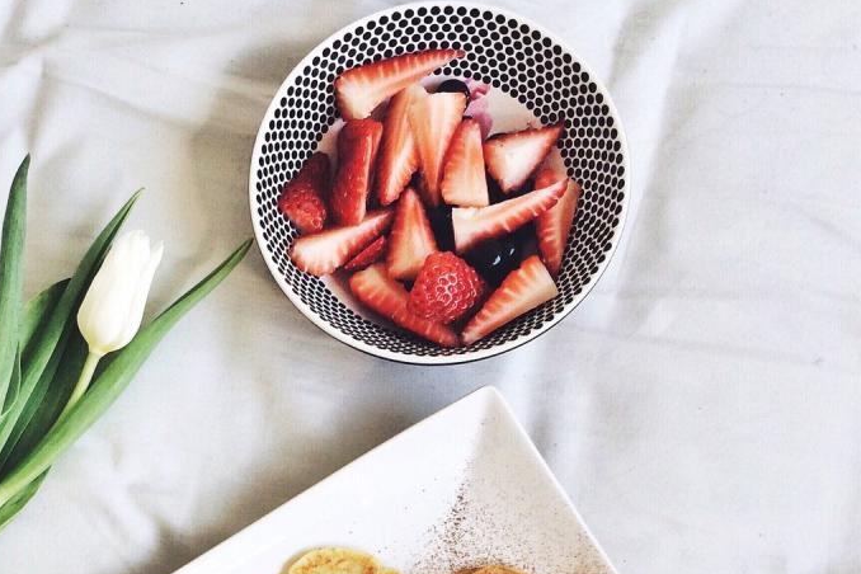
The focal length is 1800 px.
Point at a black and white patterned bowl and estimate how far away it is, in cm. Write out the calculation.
Pixel: (522, 99)
Opposite edges: (253, 208), (616, 112)
Apparent size = sqrt((616 - 253)^2 + (208 - 112)^2) = 375 px
True size ≈ 14.6 cm
Distance from the camera = focal length * true size / apparent size = 1800 * 14.6 / 375 = 70.1 cm
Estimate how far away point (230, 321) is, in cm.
72.5
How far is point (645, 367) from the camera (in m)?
0.731
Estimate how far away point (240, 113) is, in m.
0.728
